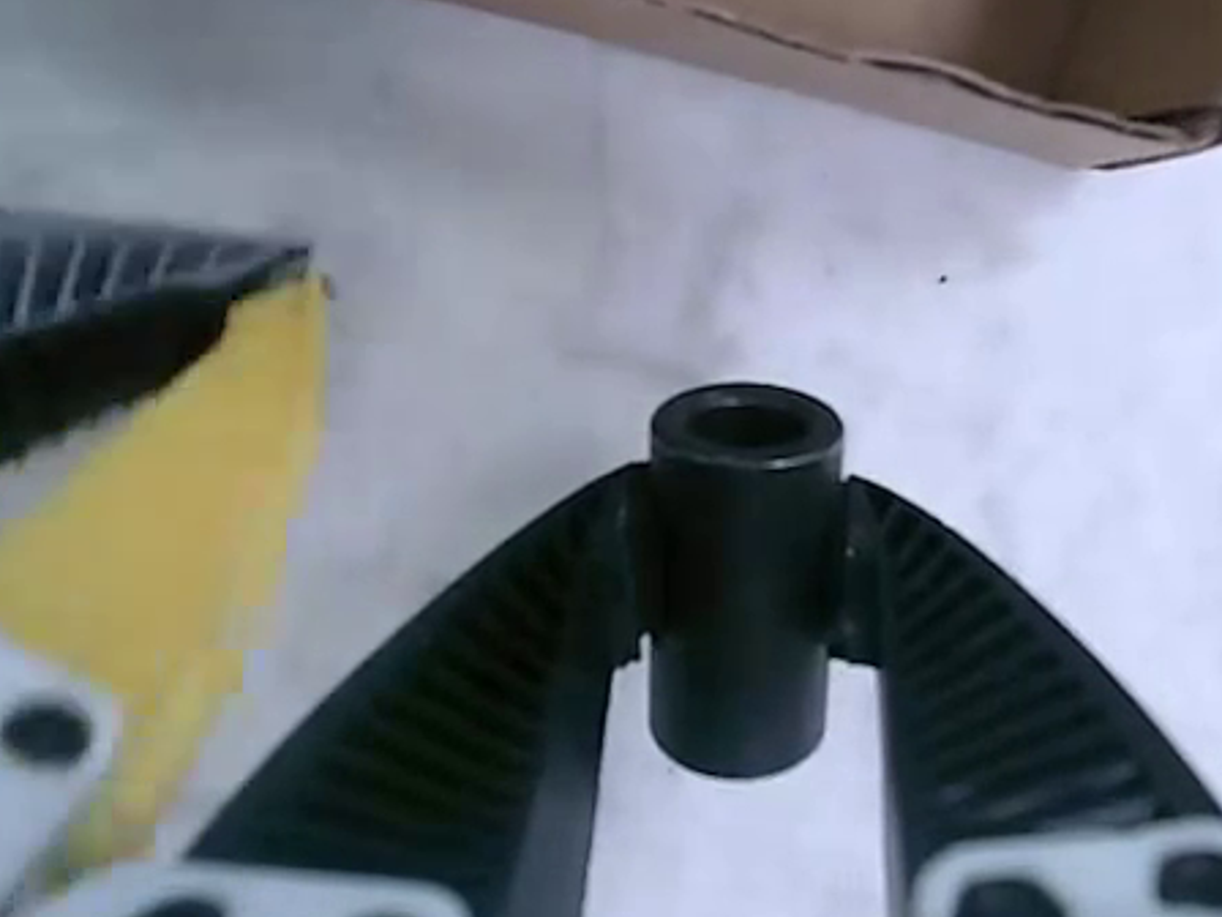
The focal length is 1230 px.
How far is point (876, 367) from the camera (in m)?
0.153
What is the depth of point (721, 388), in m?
0.136
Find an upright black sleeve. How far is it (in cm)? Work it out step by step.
Pixel: (746, 604)
Edge pixels: (723, 777), (756, 386)
Apparent size = √((756 − 723)² + (777 − 386)²) = 392 px
Actual size ≈ 4.2 cm
Distance = focal length × actual size / apparent size = 1230 × 4.2 / 392 = 13.2 cm
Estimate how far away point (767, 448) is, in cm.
12.4
